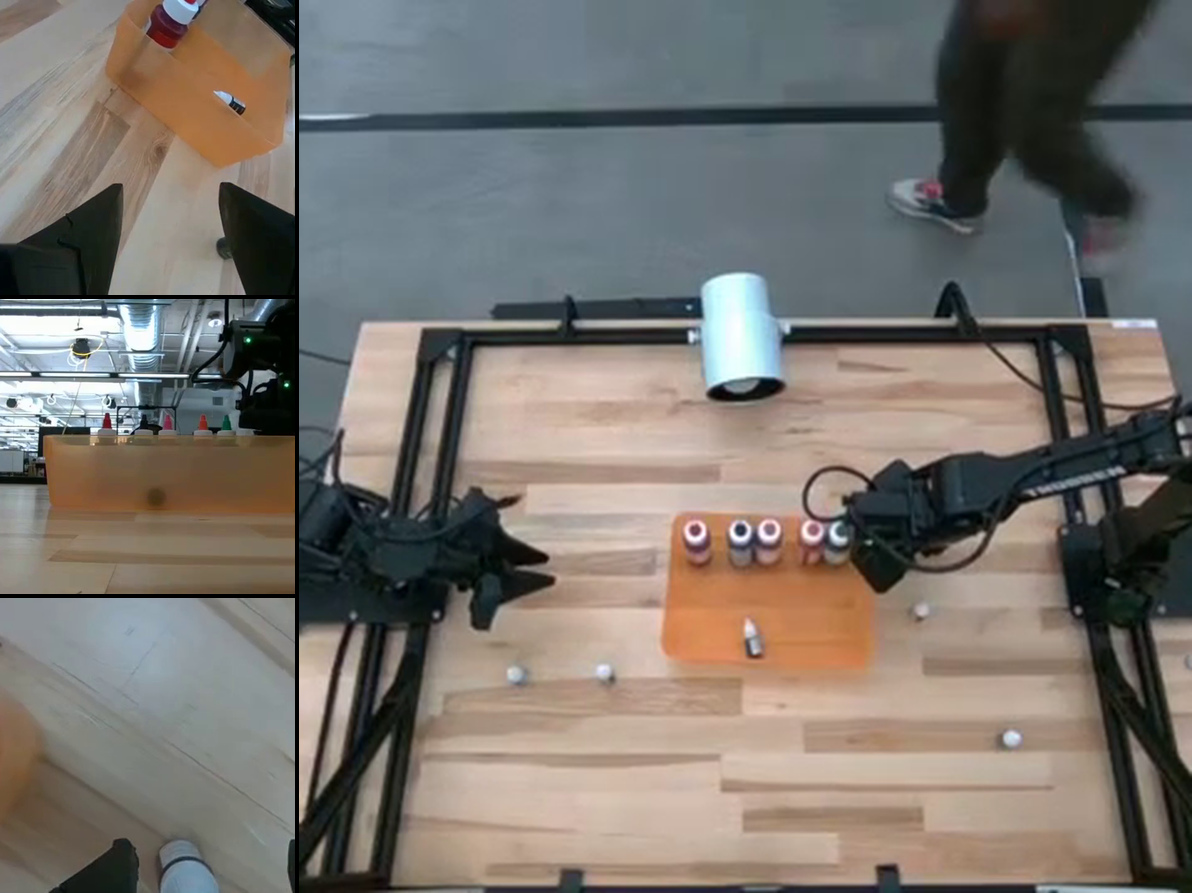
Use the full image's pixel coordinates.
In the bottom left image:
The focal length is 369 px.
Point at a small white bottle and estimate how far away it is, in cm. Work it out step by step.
Location: (186, 886)
Edges: (159, 888), (218, 886)
Size in the image = sqrt((218 - 159)^2 + (888 - 886)^2) = 59 px
Physical size: about 1.8 cm
Depth = focal length * physical size / size in the image = 369 * 1.8 / 59 = 11.3 cm
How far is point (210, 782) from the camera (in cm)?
14.2
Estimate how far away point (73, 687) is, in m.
0.132
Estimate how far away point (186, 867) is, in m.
0.114
